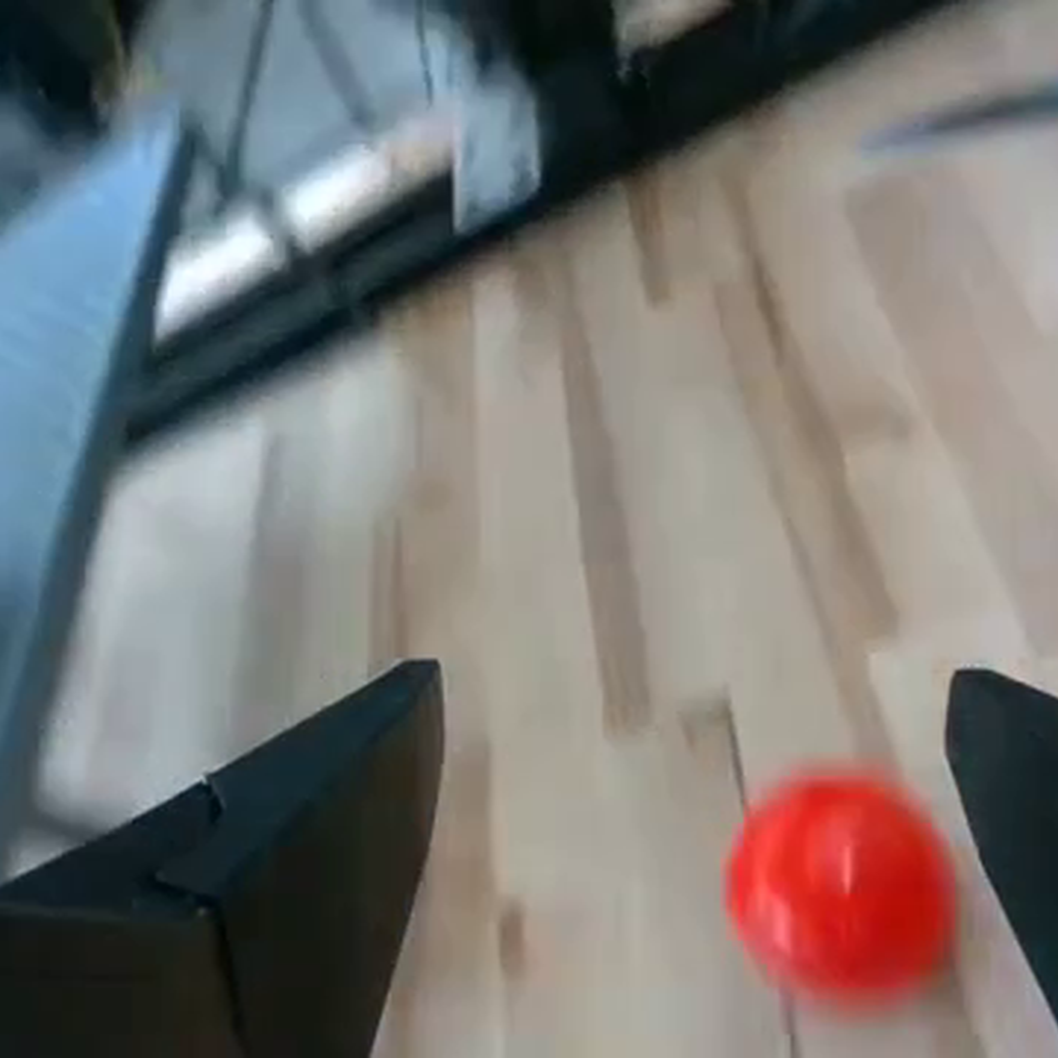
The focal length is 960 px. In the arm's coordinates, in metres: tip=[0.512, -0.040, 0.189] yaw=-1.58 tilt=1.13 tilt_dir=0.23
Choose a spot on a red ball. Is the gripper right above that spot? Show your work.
Red ball: at (839, 886)
Spot straight below the gripper: (980, 1034)
Error right in the picture ≈ -0.017 m
Error up in the picture ≈ 0.023 m
Picture right, in the arm's axes = (cos(yaw), sin(yaw)) = (cos(-1.58), sin(-1.58)) = (-0.009, -1.000)
Picture up, in the arm's axes = (-sin(yaw), cos(yaw)) = (1.000, -0.009)
Move = error right × picture right + error up × picture up = -0.017 × (-0.009, -1.000) + 0.023 × (1.000, -0.009) = (0.023, 0.017) m
Goal = tip + move = (0.512, -0.040) + (0.023, 0.017) = (0.535, -0.023) m
Distance to move = √(0.023² + 0.017²) = 0.029 m
Lined up (within 0.02 m)? 0.029 ≥ 0.02, so no
